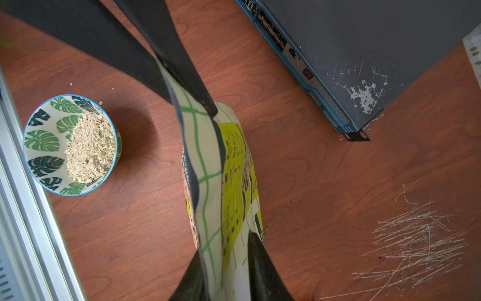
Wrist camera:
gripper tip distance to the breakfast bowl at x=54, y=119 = 296 mm
